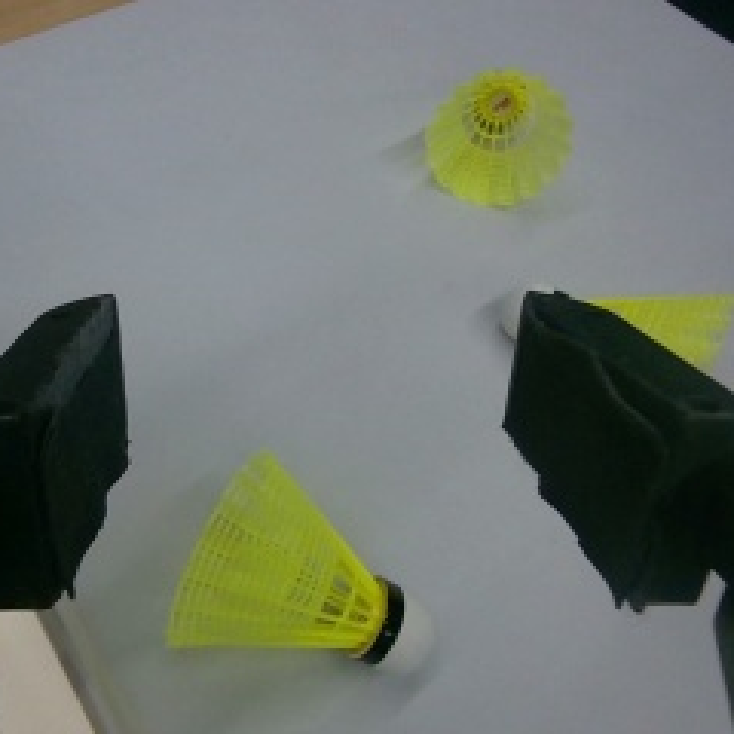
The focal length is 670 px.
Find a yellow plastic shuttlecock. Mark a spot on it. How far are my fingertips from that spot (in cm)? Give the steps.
Where the fingertips would meet: at (301, 338), depth ≈ 10.8 cm
Yellow plastic shuttlecock: at (500, 129), depth ≈ 33.1 cm
Forward = object depth − fingertip depth = 33.1 − 10.8 = 22.3 cm
Right of the fingertips ≈ 10.9 cm
Down from the fingertips ≈ -11.4 cm
Straight-line distance = √(forward² + right² + down²) = √(22.3² + 10.9² + (-11.4)²) = 27.3 cm
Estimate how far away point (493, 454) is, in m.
0.27
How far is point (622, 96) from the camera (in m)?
0.39
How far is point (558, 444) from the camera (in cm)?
9.3
